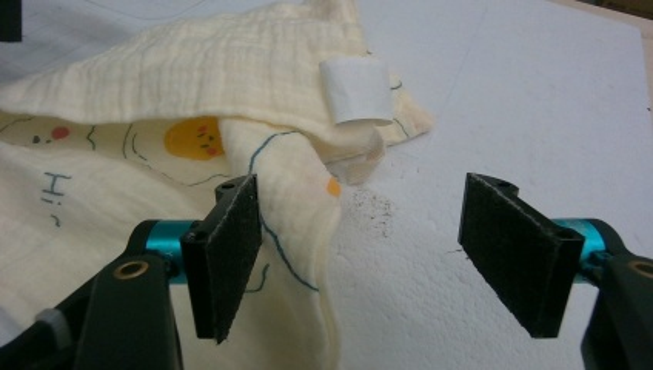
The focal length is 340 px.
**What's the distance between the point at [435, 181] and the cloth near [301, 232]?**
10 cm

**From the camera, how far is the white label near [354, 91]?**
13 cm

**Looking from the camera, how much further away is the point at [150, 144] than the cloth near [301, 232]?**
5 cm

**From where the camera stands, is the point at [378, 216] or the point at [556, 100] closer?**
the point at [378, 216]

